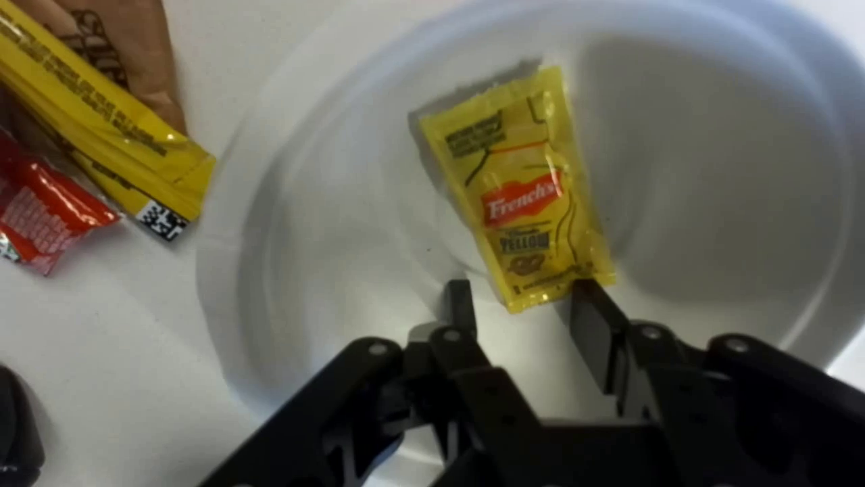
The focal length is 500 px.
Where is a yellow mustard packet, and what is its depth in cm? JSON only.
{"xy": [503, 139], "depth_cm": 14.3}
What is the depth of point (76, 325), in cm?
16.0
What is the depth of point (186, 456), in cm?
18.0
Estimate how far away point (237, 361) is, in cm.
16.4
